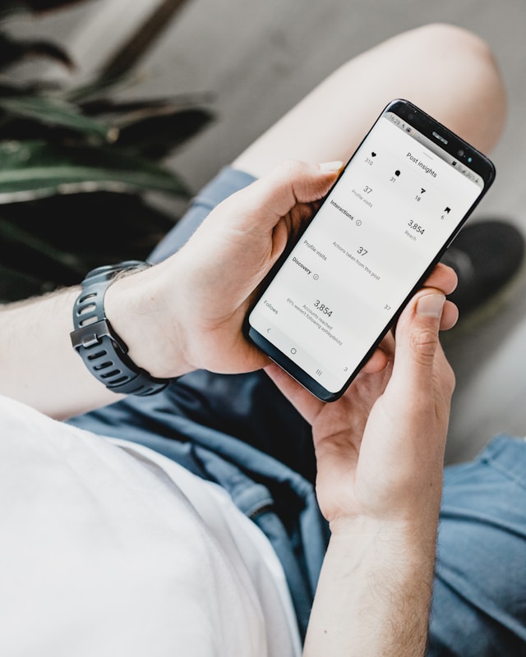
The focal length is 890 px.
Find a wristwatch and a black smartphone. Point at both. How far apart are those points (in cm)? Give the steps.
Wristwatch: pixel (105, 337), depth: about 46.7 cm
Black smartphone: pixel (367, 247), depth: about 43.7 cm
Offset across the image: about 14.1 cm
Depth offset = 46.7 - 43.7 = 3.0 cm
Total distance = sqrt(offset across the image^2 + depth offset^2) = sqrt(14.1^2 + 3.0^2) = 14.4 cm
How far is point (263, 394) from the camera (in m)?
0.53
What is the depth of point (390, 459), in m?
0.42
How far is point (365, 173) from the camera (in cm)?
43.3
